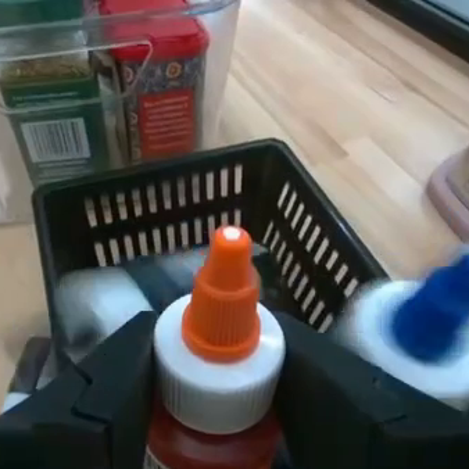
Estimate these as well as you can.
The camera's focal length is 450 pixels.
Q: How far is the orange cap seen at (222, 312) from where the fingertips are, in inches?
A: 1.2
